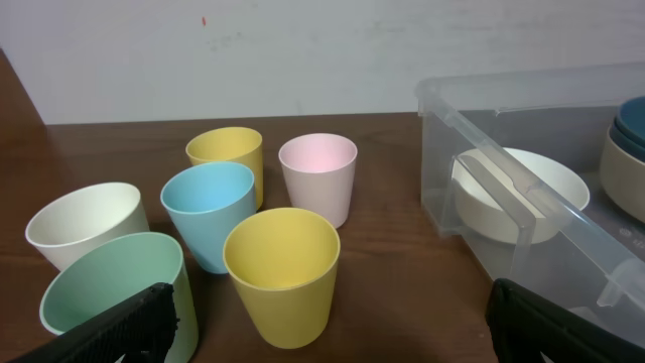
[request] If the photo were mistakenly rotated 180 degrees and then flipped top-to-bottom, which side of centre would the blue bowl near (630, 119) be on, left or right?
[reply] Left
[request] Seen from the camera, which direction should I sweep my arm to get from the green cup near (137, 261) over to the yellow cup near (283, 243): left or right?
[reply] Right
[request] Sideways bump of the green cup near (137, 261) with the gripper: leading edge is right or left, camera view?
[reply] Left
